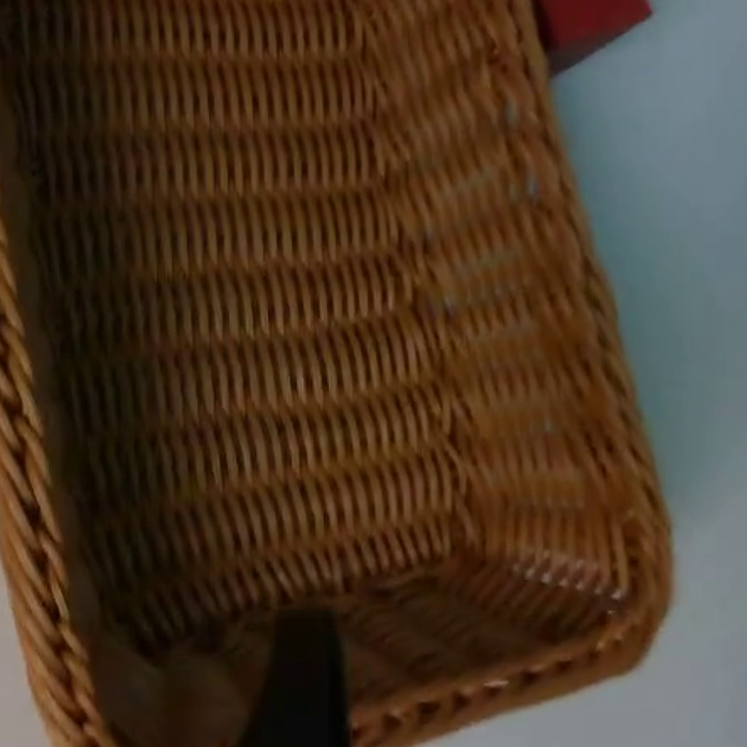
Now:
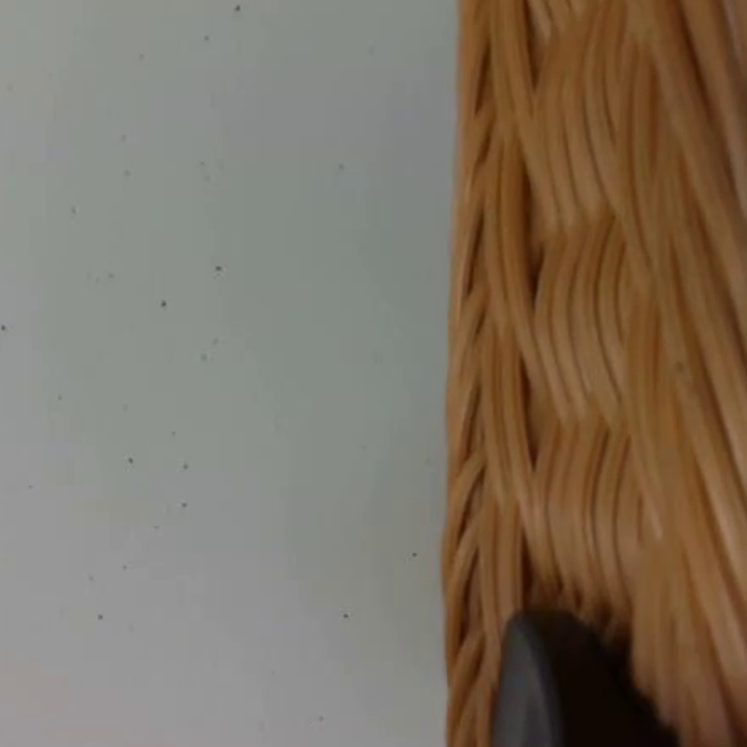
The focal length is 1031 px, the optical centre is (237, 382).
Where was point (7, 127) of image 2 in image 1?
out of view
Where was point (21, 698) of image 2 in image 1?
out of view
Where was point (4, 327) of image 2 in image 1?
out of view
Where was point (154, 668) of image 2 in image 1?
out of view
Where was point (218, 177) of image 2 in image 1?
out of view
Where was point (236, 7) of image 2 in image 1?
out of view
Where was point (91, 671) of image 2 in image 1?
out of view
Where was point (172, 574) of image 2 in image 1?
out of view
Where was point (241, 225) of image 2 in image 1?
out of view
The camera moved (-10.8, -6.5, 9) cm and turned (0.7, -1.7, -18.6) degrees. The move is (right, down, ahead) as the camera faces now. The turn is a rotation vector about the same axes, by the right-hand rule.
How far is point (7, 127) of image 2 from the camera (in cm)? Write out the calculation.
Match in image 1: out of view, so can't triangulate
Estimated depth: about 20.4 cm
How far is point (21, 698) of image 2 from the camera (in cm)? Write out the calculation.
Match in image 1: out of view, so can't triangulate
Estimated depth: about 19.8 cm
